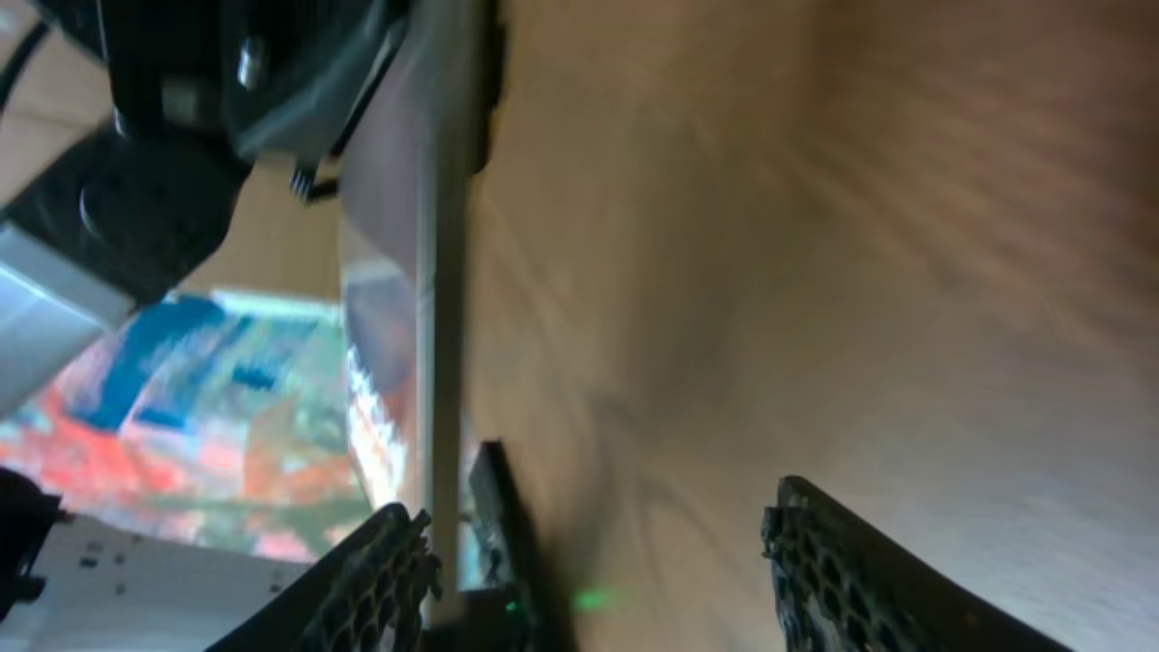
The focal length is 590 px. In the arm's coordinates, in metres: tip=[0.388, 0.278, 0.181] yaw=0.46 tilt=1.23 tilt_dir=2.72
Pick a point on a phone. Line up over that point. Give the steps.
Phone: at (437, 272)
Spot straight below the gripper: (1111, 552)
Gap right in the picture: about -0.001 m
Gap up in the picture: about 0.042 m
Picture right, in the arm's axes = (cos(yaw), sin(yaw)) = (cos(0.46), sin(0.46)) = (0.896, 0.444)
Picture up, in the arm's axes = (-sin(yaw), cos(yaw)) = (-0.444, 0.896)
Move = gap right * picture right + gap up * picture up = -0.001 * (0.896, 0.444) + 0.042 * (-0.444, 0.896) = (-0.020, 0.037) m
Goal = tip + move = (0.388, 0.278) + (-0.020, 0.037) = (0.368, 0.315) m
Distance to move = sqrt((-0.020)^2 + 0.037^2) = 0.042 m
Lined up before the move (within 0.02 m)? 0.042 >= 0.02, so no
